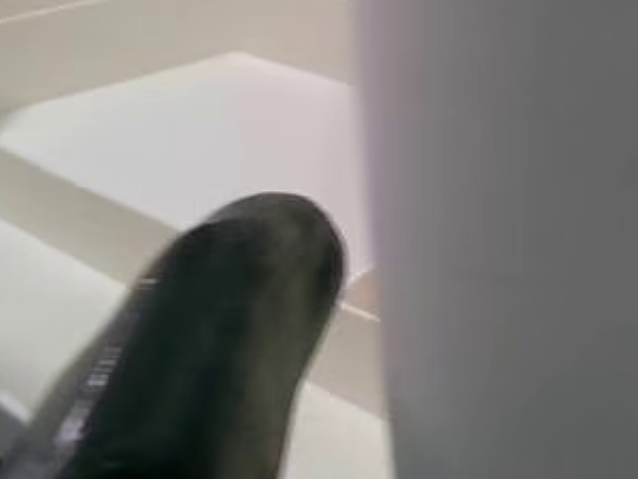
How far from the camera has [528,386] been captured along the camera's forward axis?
5.7cm

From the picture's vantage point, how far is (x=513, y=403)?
58mm

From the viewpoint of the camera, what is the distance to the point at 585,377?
0.055 meters

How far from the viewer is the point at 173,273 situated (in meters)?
0.076

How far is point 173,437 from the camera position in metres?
0.063

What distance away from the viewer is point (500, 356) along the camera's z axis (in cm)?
5.7

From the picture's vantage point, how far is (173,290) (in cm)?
7.4

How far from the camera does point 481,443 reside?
6.1 centimetres

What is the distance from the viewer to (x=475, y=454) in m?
0.062
